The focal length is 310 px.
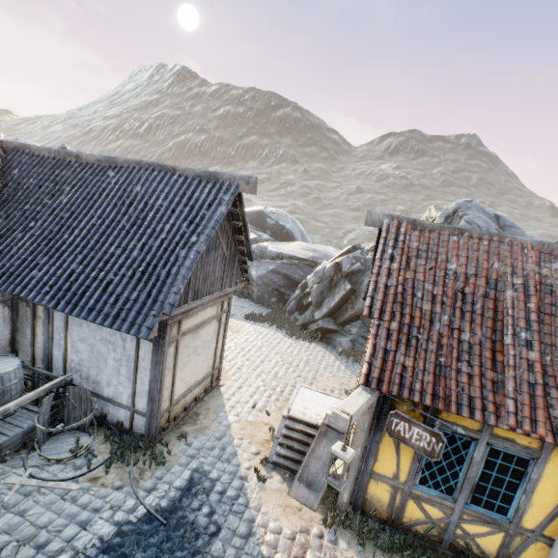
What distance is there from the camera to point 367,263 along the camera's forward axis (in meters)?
15.0

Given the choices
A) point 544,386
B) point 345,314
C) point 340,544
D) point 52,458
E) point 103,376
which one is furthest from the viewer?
point 345,314

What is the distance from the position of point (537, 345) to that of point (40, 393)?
30.9 ft

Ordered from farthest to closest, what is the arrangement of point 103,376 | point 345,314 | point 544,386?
point 345,314 → point 103,376 → point 544,386

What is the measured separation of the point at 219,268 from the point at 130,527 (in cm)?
537

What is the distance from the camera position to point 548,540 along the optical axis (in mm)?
5010

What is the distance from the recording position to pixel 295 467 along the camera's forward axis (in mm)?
6790

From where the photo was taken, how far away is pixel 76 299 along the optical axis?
19.4ft

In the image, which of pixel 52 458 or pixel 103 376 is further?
pixel 103 376

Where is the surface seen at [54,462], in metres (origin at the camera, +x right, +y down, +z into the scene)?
(-4.37, 3.58, 6.06)

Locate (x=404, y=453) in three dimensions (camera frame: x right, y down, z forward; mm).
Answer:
(2269, 3164, 5555)

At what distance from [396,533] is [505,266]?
5419 mm

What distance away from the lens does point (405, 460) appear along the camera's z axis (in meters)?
5.57

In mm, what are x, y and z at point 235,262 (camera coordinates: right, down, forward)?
(-1253, -482, 8836)

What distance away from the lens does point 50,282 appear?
6.30 metres

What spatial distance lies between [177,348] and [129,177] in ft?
14.1

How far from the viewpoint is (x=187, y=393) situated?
7851 millimetres

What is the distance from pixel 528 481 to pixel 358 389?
3.17m

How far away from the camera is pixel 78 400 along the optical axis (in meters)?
6.81

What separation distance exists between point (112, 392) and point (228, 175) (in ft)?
18.4

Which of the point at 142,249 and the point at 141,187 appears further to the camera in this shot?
the point at 141,187

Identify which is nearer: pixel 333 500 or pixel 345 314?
pixel 333 500

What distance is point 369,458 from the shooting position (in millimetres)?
5731
